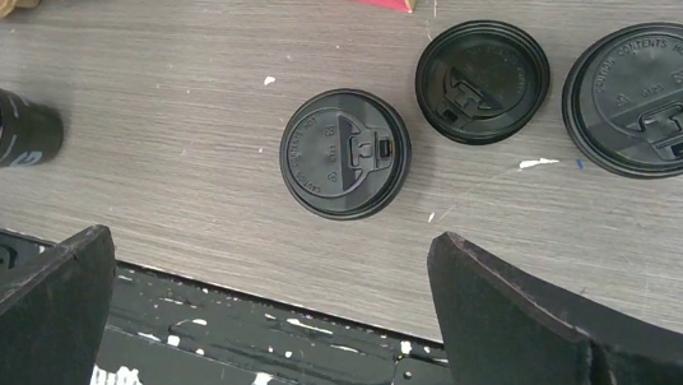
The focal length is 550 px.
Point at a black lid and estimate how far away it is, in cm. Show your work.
Location: (654, 93)
Endpoints: (655, 23), (655, 176)
Size in pixels = 176 - 23 = 153 px
Actual size ≈ 8.5 cm
Distance from the camera = focal length × actual size / size in pixels = 550 × 8.5 / 153 = 30.6 cm
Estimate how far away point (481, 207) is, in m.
0.431
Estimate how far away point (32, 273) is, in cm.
10.8
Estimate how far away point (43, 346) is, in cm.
10.5
